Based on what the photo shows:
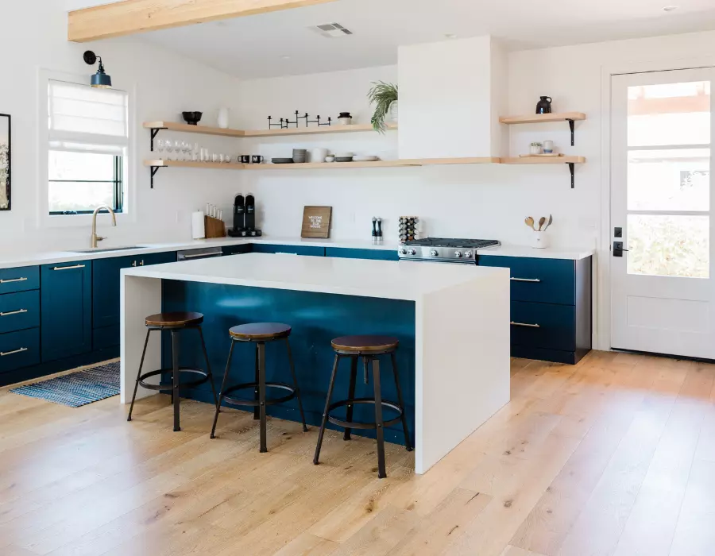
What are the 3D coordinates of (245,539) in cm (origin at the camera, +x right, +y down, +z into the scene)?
(-41, 95, 251)

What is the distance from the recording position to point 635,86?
536 cm

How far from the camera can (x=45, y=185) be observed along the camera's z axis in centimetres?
543

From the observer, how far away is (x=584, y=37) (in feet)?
17.6

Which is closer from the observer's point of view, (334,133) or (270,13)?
(270,13)

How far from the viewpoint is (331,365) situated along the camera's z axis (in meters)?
3.73

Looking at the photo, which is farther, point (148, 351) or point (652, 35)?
point (652, 35)

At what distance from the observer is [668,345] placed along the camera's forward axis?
535 centimetres

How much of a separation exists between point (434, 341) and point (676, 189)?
3.04 metres

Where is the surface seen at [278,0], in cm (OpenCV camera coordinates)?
(-48, -170, 423)

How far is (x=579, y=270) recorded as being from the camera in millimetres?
5184

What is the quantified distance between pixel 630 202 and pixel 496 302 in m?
2.14

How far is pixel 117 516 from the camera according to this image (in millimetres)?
2689

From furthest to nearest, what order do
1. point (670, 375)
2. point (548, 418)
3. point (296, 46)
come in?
point (296, 46)
point (670, 375)
point (548, 418)

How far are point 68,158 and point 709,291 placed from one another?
5112mm

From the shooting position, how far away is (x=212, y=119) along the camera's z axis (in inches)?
275

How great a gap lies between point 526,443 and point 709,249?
260cm

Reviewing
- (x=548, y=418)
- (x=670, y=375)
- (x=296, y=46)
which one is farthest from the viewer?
(x=296, y=46)

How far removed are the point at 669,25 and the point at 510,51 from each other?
1.28 meters

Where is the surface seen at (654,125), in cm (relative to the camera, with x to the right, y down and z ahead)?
(227, -116, 530)

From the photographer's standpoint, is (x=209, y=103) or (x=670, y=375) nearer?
(x=670, y=375)

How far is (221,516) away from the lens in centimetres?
270

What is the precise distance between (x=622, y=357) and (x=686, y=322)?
53 cm
